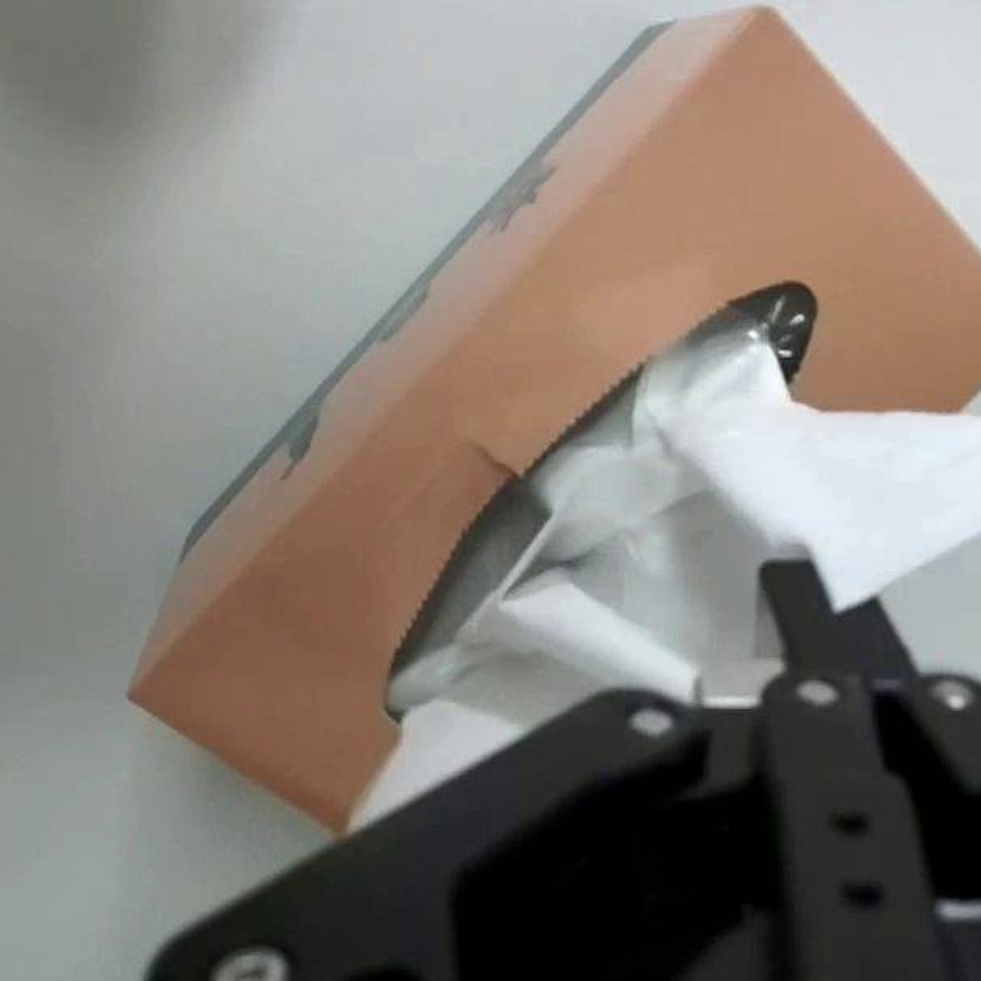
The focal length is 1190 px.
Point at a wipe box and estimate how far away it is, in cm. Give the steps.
Pixel: (716, 187)
Endpoints: (192, 737), (887, 146)
Span in the image = √((887 − 192)² + (737 − 146)²) = 912 px
Real span ≈ 23.3 cm
Depth = focal length × real span / span in the image = 1190 × 23.3 / 912 = 30.4 cm
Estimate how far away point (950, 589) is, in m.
0.487
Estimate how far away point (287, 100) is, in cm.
37.9
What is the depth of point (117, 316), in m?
0.392
